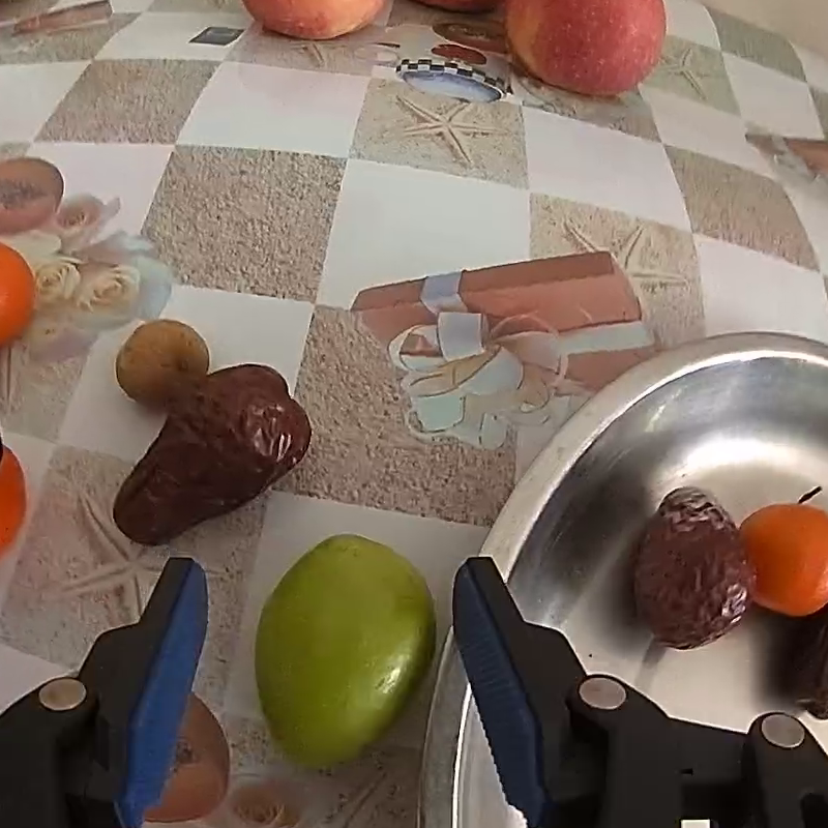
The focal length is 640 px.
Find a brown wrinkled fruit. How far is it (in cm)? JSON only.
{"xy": [232, 435], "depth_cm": 14.6}
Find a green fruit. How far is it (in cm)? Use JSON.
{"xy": [347, 627], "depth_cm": 12.4}
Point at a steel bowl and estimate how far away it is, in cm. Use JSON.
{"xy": [761, 421], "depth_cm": 16.6}
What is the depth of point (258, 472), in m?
0.15
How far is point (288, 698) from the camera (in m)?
0.12
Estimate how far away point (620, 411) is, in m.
0.15
